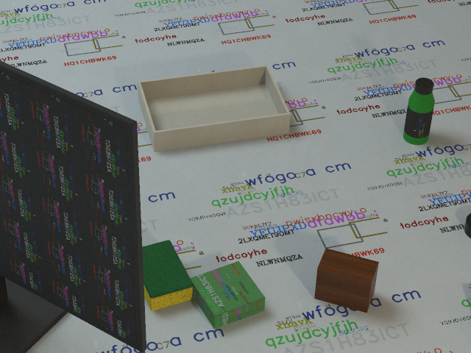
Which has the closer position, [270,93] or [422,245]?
[422,245]

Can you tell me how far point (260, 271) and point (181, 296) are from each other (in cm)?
13.4

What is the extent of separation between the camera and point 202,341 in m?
1.576

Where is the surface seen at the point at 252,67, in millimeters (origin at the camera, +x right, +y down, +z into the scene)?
(29, -193, 2001)

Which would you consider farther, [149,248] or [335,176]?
[335,176]

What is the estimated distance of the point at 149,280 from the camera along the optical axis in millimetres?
1616

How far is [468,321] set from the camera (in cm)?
161.5

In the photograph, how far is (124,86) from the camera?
6.622ft

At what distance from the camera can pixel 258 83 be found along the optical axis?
202.4 centimetres

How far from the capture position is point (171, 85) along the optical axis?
198.0 centimetres

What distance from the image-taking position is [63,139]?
1265 millimetres

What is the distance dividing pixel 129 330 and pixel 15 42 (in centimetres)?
87.6

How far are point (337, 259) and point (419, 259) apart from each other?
0.164 meters

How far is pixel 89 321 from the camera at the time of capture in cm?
145.4

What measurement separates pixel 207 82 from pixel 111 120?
807 millimetres

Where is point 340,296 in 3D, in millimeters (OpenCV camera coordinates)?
(150, 172, 1619)

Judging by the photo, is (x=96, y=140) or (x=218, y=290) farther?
(x=218, y=290)
